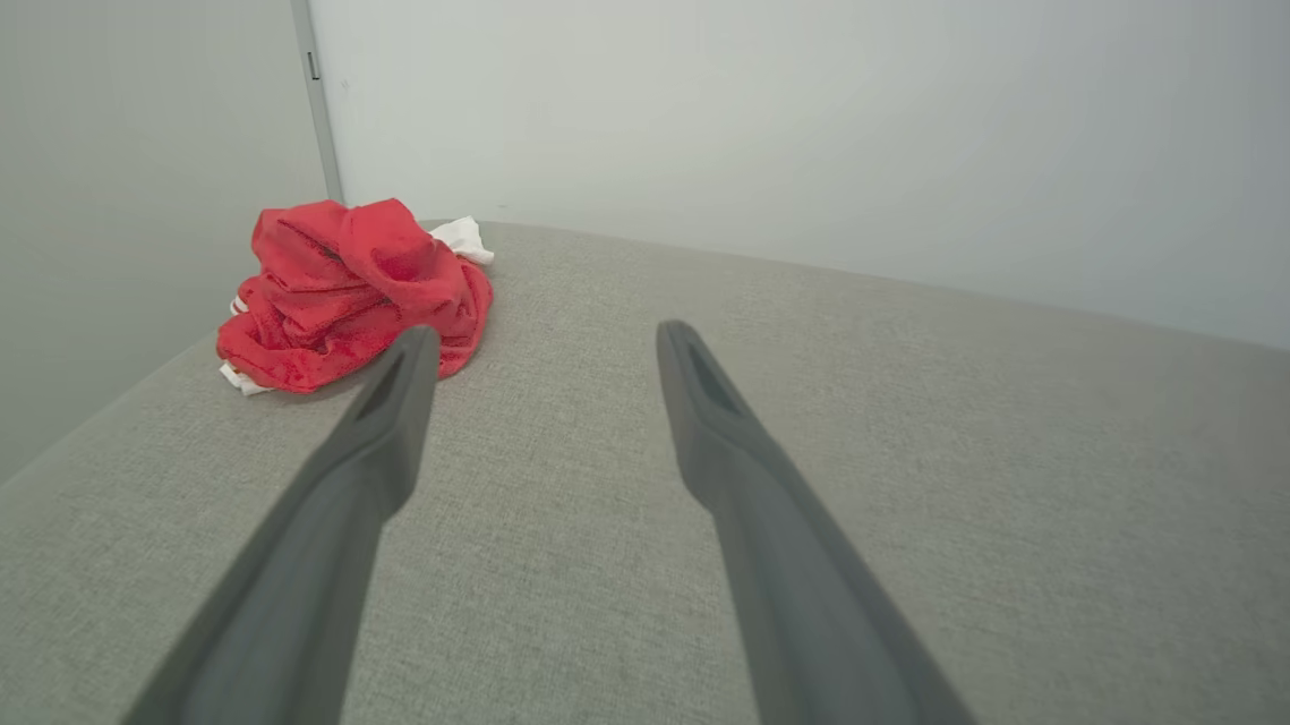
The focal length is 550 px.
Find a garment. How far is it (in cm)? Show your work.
Location: (350, 296)
Edges: (351, 208), (357, 371)
Size in the image = √((357 − 351)² + (371 − 208)²) = 163 px
Real size ≈ 9.1 cm
Depth = focal length × real size / size in the image = 550 × 9.1 / 163 = 30.7 cm
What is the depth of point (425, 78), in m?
0.741
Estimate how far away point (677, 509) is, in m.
0.246
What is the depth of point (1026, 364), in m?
0.345
